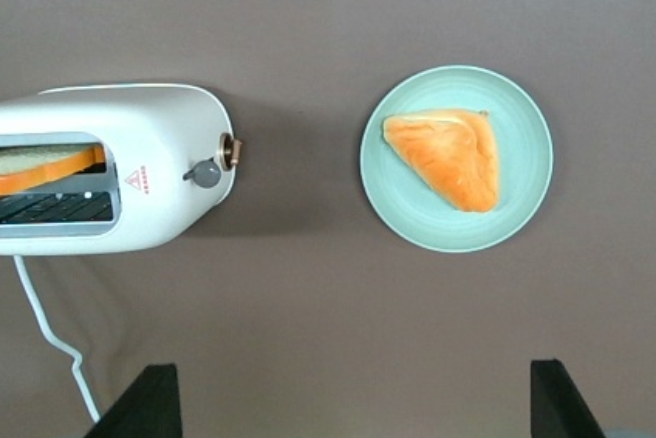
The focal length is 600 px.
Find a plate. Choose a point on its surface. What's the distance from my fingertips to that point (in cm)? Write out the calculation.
Where the fingertips would meet: pixel (360, 356), depth: about 15.5 cm
Plate: pixel (410, 208), depth: about 64.0 cm
Forward = object depth - fingertip depth = 64.0 - 15.5 = 48.5 cm
Right of the fingertips: about 2.3 cm
Down from the fingertips: about 0.7 cm
Distance = sqrt(forward^2 + right^2 + down^2) = sqrt(48.5^2 + 2.3^2 + 0.7^2) = 48.6 cm
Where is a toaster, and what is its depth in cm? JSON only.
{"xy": [163, 169], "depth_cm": 48.6}
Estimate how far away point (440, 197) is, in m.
0.634
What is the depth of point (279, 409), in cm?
70.3
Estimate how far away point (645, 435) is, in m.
0.694
